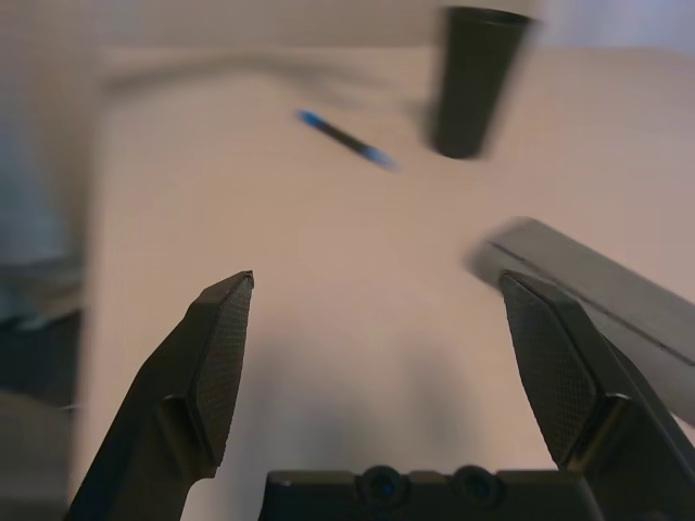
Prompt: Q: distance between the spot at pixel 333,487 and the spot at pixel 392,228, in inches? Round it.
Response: 10 inches

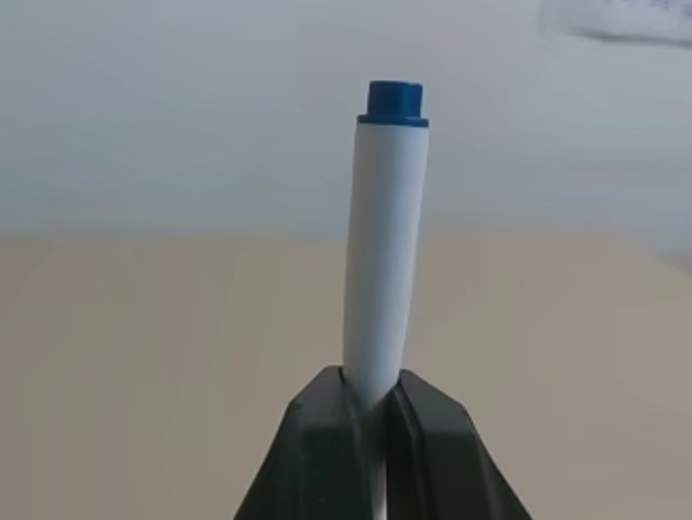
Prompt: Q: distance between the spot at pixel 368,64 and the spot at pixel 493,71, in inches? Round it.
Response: 7 inches

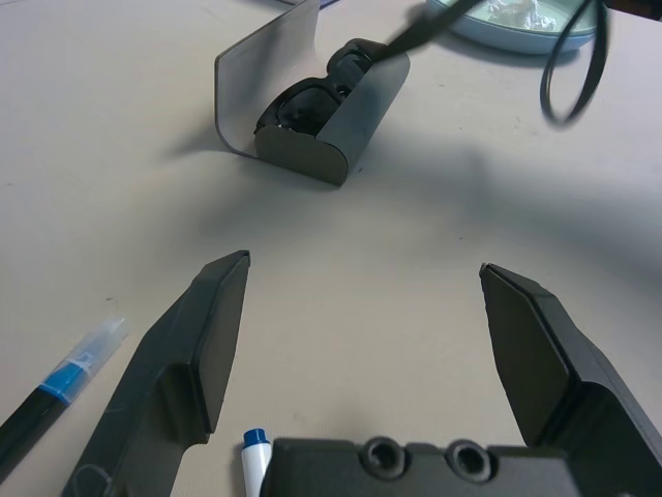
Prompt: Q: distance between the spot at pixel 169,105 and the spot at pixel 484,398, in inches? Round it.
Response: 11 inches

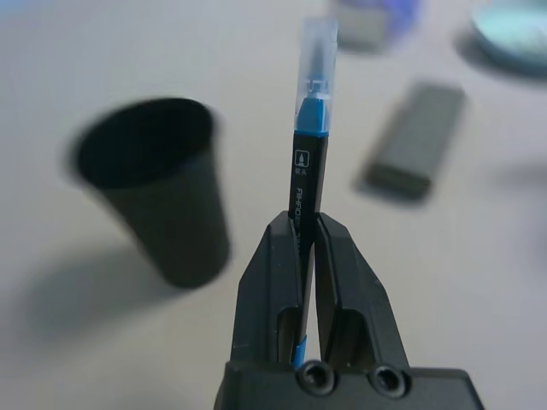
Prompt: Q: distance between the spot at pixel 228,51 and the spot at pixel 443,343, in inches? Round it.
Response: 21 inches

